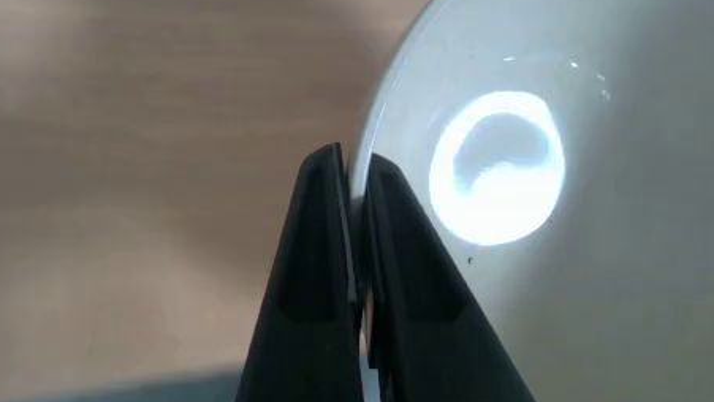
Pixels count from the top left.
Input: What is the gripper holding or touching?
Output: The rim of a white bowl or dish
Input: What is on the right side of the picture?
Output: A shiny white bowl or dish
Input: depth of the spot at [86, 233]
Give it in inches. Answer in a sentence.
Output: The camera sees the spot at [86, 233] at a depth of 6.6 in.
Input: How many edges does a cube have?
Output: A cube has 12 edges.
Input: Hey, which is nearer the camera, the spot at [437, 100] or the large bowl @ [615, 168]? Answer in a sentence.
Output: In this photo, of the spot at [437, 100] and the large bowl @ [615, 168], the one closer to the camera is the spot at [437, 100].
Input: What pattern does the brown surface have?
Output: It has a faint, blurry wood-grain pattern.
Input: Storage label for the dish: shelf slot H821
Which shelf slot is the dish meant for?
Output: The dish is meant for shelf slot H821.
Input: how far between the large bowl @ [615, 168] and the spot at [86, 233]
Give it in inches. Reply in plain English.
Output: Straight-line distance, the large bowl @ [615, 168] to the spot at [86, 233]: 6.9 in.
